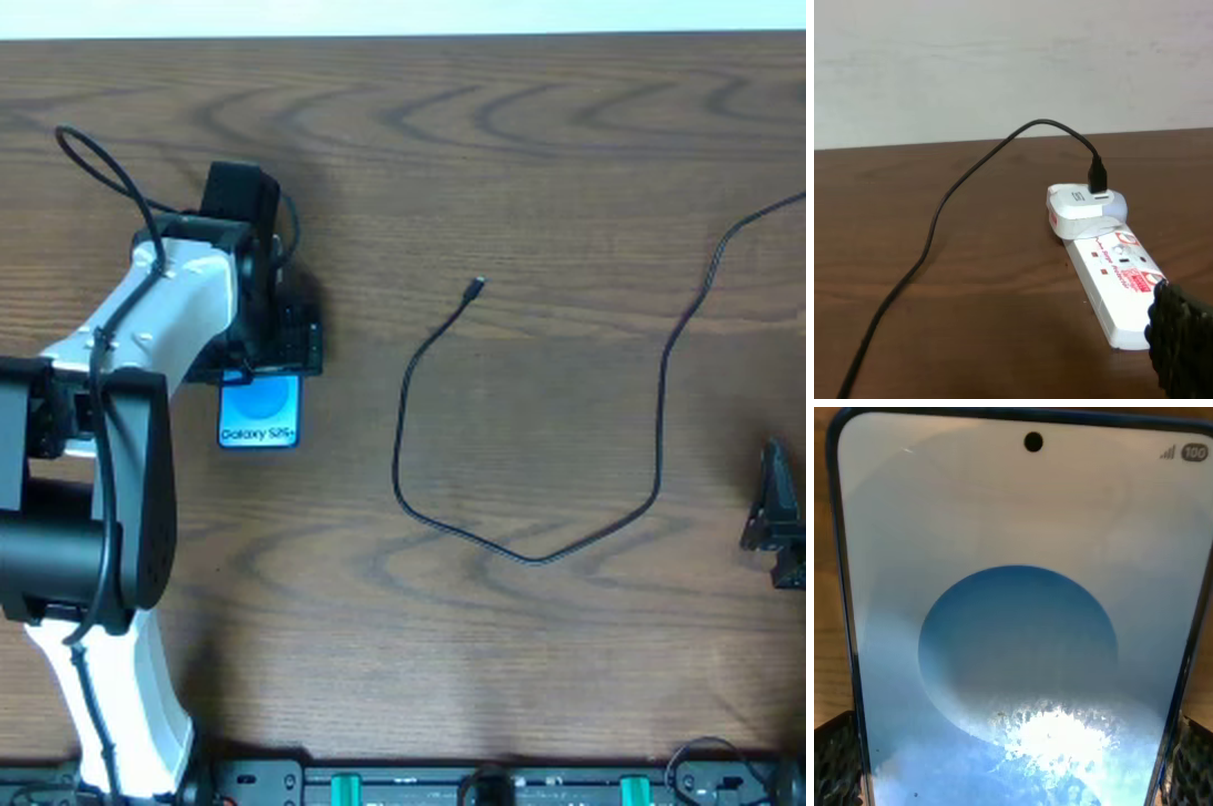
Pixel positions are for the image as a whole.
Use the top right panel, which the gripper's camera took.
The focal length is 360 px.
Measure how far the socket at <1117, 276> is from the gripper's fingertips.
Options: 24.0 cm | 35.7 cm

24.0 cm

